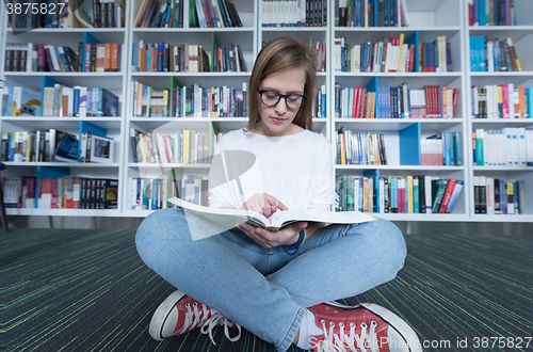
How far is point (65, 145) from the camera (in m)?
2.115
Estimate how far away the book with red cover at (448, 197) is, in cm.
208.8
